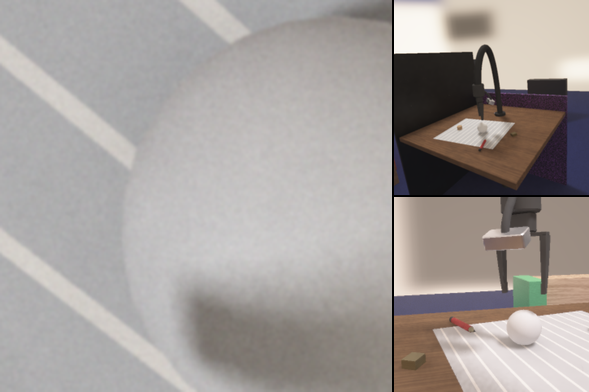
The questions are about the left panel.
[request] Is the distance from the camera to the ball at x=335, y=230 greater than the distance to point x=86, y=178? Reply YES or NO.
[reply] NO
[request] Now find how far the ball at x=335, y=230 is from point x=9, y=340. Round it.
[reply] 11cm
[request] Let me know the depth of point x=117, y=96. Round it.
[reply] 19cm
